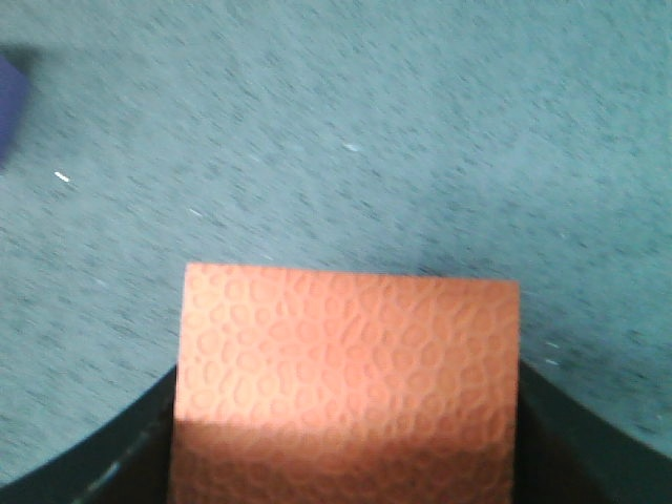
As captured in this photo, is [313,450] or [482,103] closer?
[313,450]

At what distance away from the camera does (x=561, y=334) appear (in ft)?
0.77

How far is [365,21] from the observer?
0.970ft

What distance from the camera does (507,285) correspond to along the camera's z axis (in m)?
0.09

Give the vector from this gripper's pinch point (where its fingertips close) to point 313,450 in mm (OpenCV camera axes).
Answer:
(-6, 4, -29)

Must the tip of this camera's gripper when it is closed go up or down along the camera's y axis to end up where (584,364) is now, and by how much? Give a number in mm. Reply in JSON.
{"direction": "down", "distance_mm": 23}

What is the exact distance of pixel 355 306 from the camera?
9.2 cm

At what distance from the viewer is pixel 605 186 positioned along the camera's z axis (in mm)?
253

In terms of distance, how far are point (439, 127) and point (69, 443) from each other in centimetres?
24.0

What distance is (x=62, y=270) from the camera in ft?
0.90

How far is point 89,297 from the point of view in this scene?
0.27 m

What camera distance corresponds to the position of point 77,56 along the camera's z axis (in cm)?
31.2

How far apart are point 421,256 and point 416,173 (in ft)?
0.14

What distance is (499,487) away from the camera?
63mm

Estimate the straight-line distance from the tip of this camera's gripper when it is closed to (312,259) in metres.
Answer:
0.15

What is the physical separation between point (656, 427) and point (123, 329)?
248 mm

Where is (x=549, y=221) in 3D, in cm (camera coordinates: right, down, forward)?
(10.5, -0.9, 25.1)

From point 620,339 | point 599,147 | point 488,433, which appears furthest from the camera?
point 599,147

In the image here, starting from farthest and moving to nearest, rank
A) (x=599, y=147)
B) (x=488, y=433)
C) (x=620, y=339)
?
1. (x=599, y=147)
2. (x=620, y=339)
3. (x=488, y=433)

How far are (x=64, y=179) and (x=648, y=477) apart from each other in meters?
0.30

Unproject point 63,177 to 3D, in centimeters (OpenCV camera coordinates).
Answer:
(-15.0, -3.4, 29.0)

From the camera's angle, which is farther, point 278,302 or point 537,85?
point 537,85

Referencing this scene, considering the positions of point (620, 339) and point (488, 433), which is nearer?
point (488, 433)

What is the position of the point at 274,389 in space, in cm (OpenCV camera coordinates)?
(-1.0, 2.6, 9.0)

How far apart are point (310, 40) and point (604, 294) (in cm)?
20.4

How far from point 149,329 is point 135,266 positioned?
0.04 m

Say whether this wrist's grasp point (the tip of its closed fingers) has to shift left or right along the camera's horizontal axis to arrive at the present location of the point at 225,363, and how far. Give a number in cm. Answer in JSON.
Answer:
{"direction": "left", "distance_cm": 2.2}
